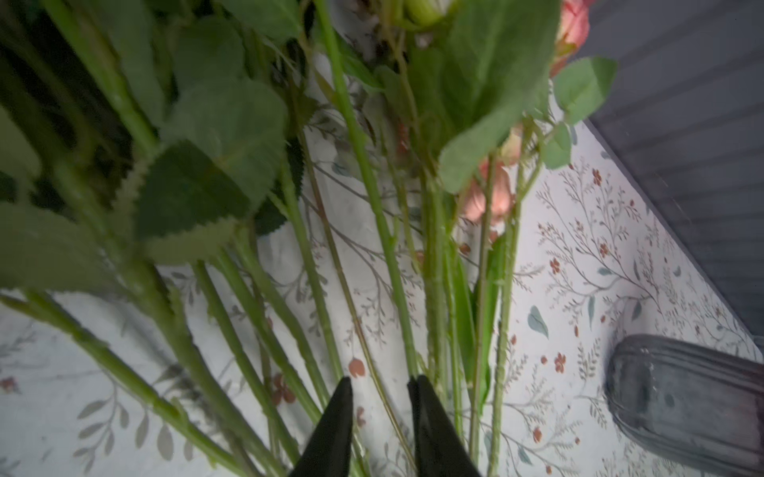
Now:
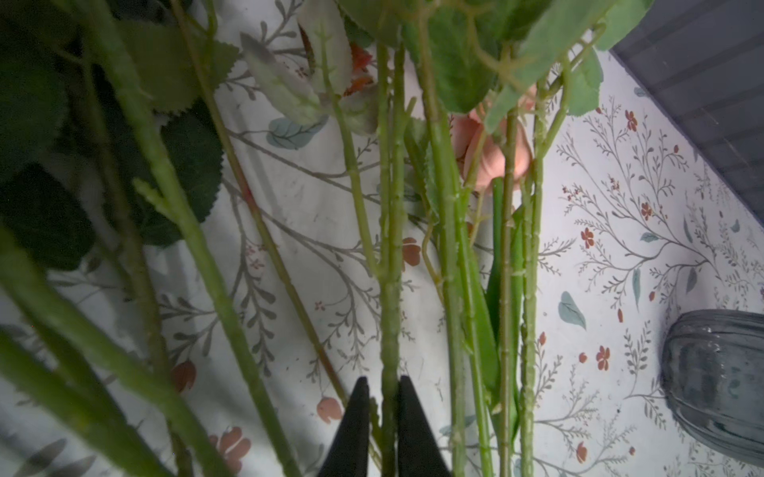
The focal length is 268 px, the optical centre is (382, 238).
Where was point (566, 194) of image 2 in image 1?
[540, 230]
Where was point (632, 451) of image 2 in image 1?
[577, 441]
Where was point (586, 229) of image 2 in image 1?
[554, 259]
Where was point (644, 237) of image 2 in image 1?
[600, 271]
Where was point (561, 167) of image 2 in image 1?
[538, 208]
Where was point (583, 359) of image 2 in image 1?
[544, 361]
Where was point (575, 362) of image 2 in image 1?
[537, 362]
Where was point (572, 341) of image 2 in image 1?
[537, 346]
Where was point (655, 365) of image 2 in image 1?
[602, 375]
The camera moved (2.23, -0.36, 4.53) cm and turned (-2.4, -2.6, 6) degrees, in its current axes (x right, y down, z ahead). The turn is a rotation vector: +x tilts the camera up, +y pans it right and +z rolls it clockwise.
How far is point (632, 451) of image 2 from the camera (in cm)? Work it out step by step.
In image 1: (577, 441)
Lens distortion: small, but non-square pixels can throw off triangulation
Depth ≈ 19.4 cm
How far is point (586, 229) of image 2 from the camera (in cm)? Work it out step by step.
In image 1: (554, 259)
Lens distortion: small
Without the rotation = (554, 259) rotated by (2.4, 2.6, -6) degrees = (572, 229)
Parallax in x = 572 - 586 = -14 px
Pixels from centre = 572 - 382 = 190 px
Depth = (focal length * move right - pixels from centre * move ahead) / parallax = (268 * 2.23 - 190 * 4.53) / (-14) = (597.64 - 860.7) / (-14) = -263.06 / (-14) = 18.8 cm
